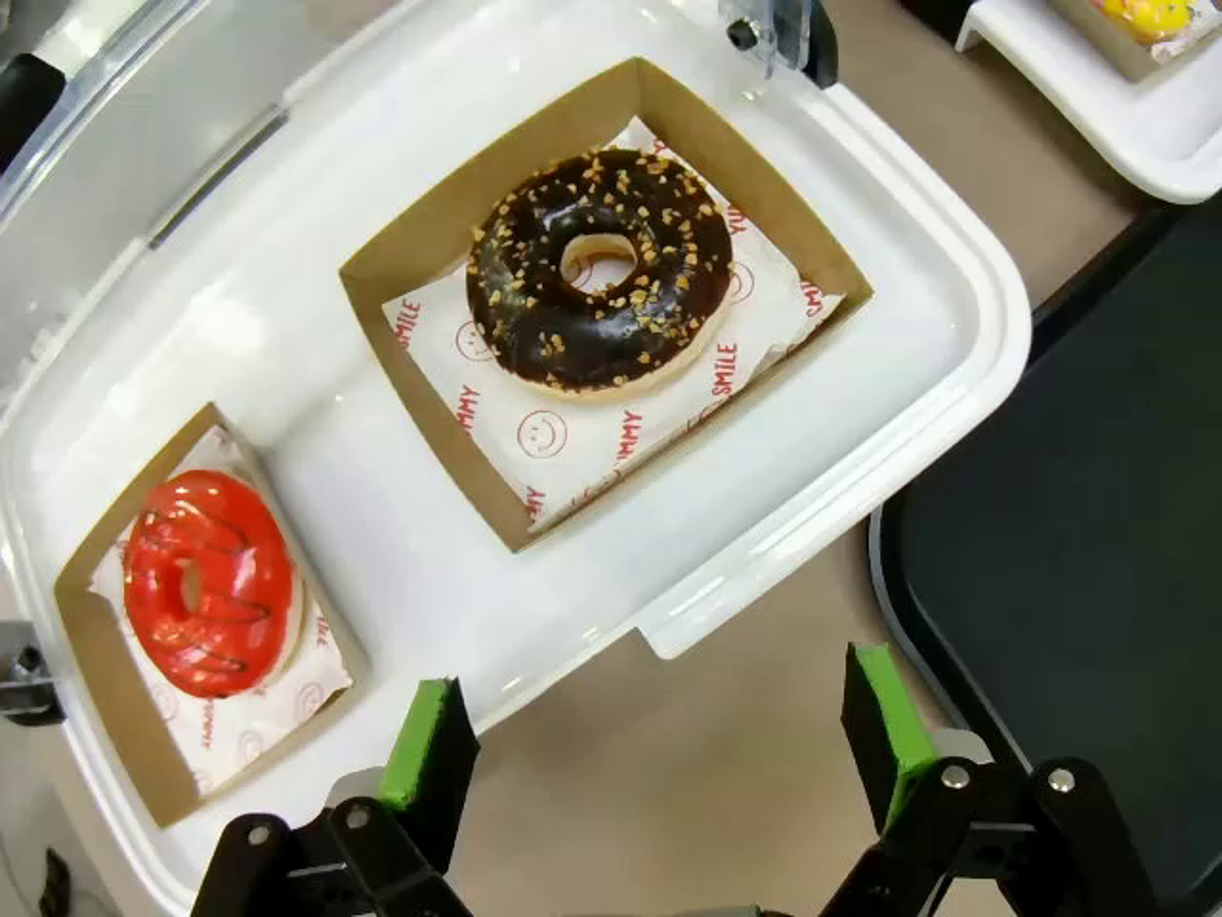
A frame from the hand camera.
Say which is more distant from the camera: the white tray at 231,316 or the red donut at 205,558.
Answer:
the white tray
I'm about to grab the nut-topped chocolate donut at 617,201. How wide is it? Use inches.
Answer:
3.5 in
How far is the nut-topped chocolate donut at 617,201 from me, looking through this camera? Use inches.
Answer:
8.7 in
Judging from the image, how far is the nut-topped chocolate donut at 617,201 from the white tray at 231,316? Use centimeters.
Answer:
19.4 cm
